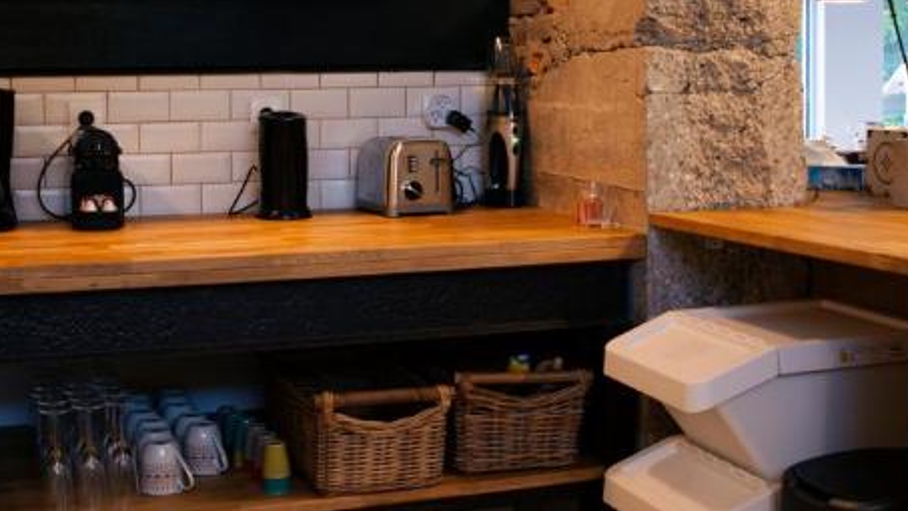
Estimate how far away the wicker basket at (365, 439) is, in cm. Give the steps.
Edge pixels: (281, 433), (448, 433)
Real size ≈ 35.0 cm
Size in pixels = 448 - 281 = 167 px
Focal length ≈ 1380 px
Distance from the camera = focal length · real size / size in pixels = 1380 · 35.0 / 167 = 289.2 cm
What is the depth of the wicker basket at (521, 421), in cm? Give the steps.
Edge pixels: (450, 412), (586, 412)
Real size ≈ 29.4 cm
Size in pixels = 586 - 450 = 136 px
Distance from the camera = focal length · real size / size in pixels = 1380 · 29.4 / 136 = 298.3 cm
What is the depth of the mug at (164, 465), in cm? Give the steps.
Edge pixels: (164, 432), (164, 497)
Real size ≈ 13.4 cm
Size in pixels = 497 - 432 = 65 px
Distance from the camera = focal length · real size / size in pixels = 1380 · 13.4 / 65 = 284.5 cm
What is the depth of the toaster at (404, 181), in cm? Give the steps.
Edge pixels: (354, 176), (454, 176)
Real size ≈ 24.5 cm
Size in pixels = 454 - 354 = 100 px
Distance from the camera = focal length · real size / size in pixels = 1380 · 24.5 / 100 = 338.1 cm
